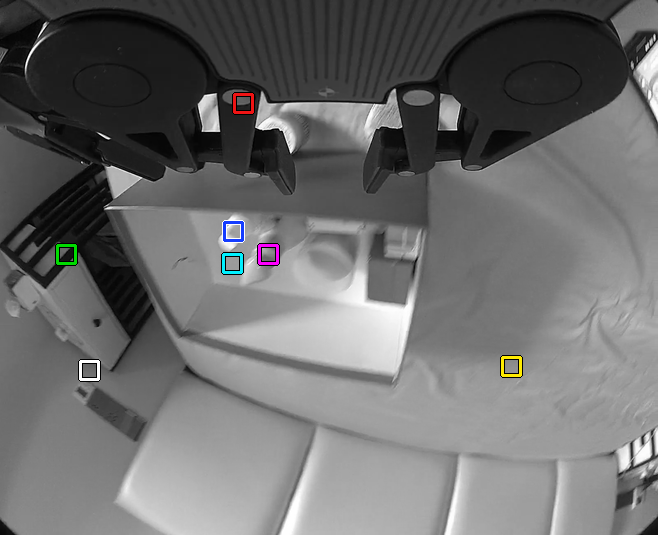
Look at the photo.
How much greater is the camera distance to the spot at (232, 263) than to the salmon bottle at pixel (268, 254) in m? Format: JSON {"estimate_m": 0.143}
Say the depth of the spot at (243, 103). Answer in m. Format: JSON {"estimate_m": 0.061}
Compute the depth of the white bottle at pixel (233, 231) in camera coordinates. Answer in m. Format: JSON {"estimate_m": 0.228}
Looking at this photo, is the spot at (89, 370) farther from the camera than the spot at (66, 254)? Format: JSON {"estimate": true}
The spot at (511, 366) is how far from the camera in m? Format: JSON {"estimate_m": 0.408}
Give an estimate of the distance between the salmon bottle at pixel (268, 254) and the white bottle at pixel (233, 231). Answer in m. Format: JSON {"estimate_m": 0.044}
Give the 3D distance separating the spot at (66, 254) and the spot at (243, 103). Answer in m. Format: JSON {"estimate_m": 0.841}
